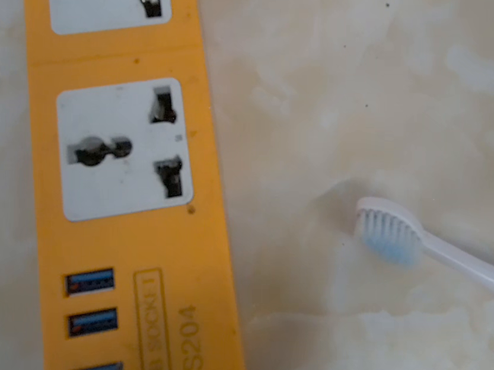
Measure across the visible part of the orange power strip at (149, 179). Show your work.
True span ≈ 4.8 cm
Endpoints: (34, 188), (219, 174)
Span in pixels = √((219 − 34)² + (188 − 174)²) = 186 px
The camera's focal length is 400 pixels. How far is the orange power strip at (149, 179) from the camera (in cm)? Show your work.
Depth = focal length × true span ÷ span in pixels = 400 × 4.8 ÷ 186 = 10.3 cm
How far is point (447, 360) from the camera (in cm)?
13.3
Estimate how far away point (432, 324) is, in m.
0.135
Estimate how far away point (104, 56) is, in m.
0.110
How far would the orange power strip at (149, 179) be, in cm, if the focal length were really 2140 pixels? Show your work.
Depth = focal length × true span ÷ span in pixels = 2140 × 4.8 ÷ 186 = 55.2 cm
